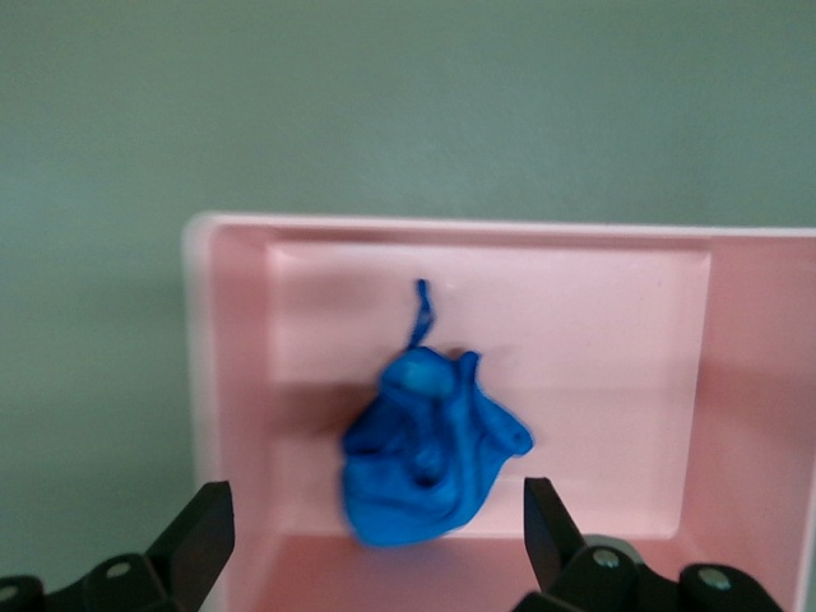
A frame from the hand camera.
Prompt: distance left right from fingers to the pink bin at <650, 351>?
(A) left: 17.9cm
(B) right: 17.9cm
Response: (B)

Prompt: how far is the pink bin at <650, 351> off the gripper line vertically in the hand cam
Measure in cm.
Response: up: 0.9cm

Prompt: How far ahead of the fingertips is the pink bin at <650, 351>, measured along the gripper's pointing direction?
(A) 25.1cm
(B) 17.8cm
Response: (B)

